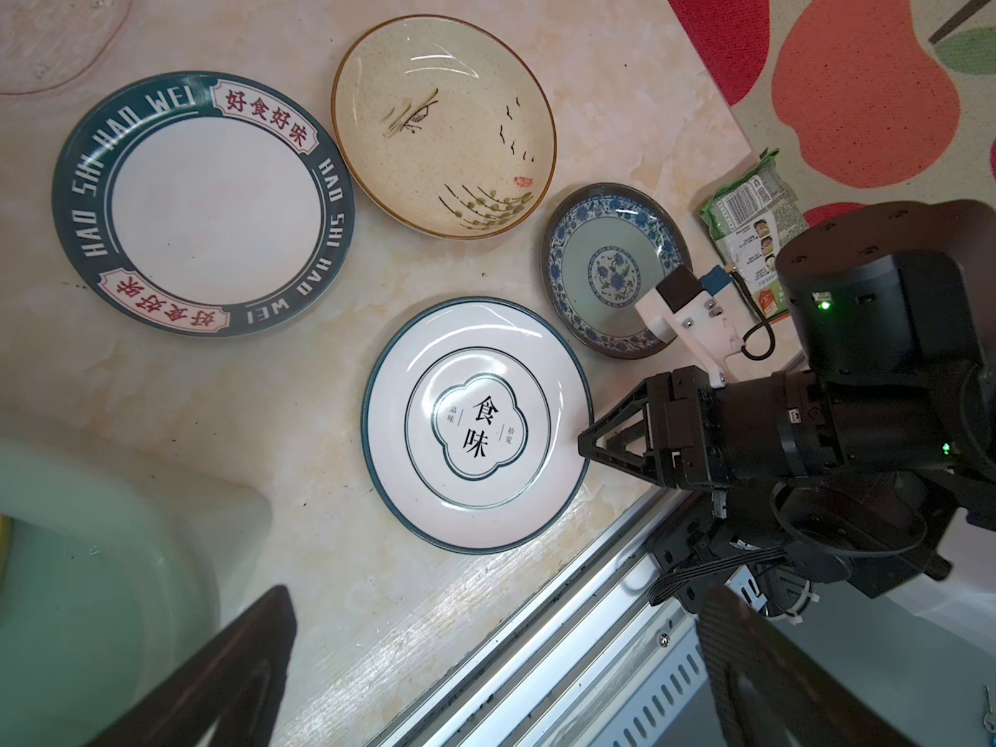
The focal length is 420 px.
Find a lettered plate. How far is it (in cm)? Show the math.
Position in the image: (203, 198)
Endpoints: (194, 335), (211, 73)
Size in the image = √((211 − 194)² + (335 − 73)²) = 263 px
Actual size ≈ 18.0 cm
Depth = focal length × actual size / size in the image = 420 × 18.0 / 263 = 28.7 cm
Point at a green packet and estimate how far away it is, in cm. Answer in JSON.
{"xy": [751, 213], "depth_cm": 41.9}
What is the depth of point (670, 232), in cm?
39.3
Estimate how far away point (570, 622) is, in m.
0.334
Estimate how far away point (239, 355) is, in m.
0.294
